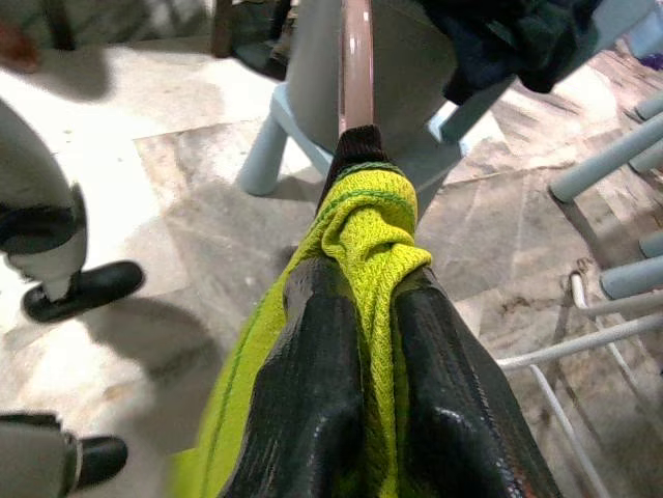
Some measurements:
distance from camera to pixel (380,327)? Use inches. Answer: 2.8 inches
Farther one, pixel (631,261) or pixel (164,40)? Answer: pixel (631,261)
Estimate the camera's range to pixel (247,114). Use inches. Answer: 40.8 inches
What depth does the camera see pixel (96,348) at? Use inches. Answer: 28.1 inches
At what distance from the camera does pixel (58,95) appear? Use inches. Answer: 35.7 inches
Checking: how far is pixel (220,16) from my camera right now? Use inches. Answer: 39.0 inches
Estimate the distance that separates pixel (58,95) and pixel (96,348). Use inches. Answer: 22.5 inches
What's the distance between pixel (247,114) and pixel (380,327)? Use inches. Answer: 41.2 inches
